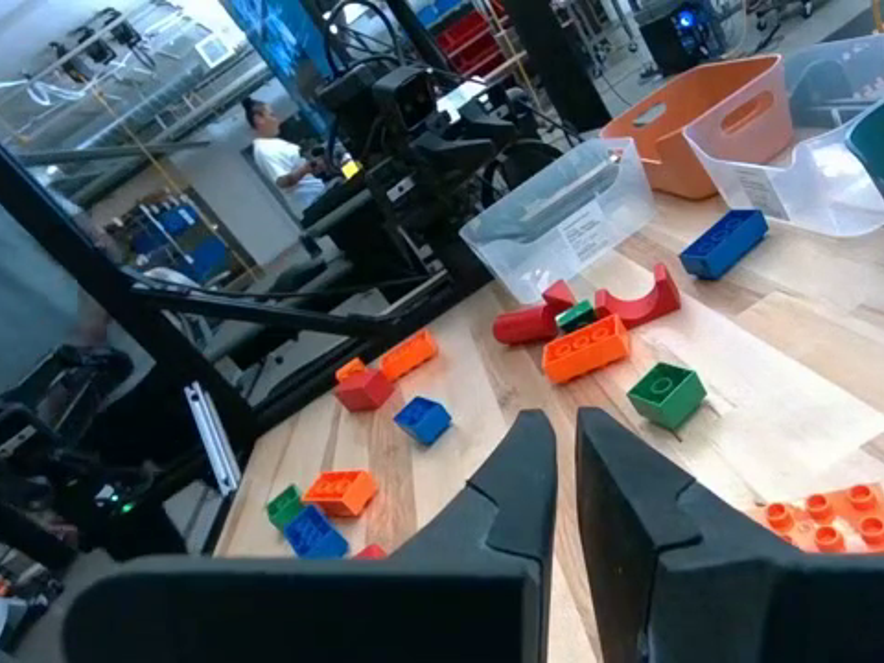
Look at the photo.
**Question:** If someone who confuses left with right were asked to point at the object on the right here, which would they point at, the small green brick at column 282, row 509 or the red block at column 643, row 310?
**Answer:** the small green brick

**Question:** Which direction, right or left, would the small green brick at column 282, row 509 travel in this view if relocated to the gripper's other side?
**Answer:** right

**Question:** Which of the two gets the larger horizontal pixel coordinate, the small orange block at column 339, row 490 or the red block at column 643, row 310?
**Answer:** the red block

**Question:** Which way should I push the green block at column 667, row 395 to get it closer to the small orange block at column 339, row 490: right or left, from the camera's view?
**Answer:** left

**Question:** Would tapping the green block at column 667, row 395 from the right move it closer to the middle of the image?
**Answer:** yes

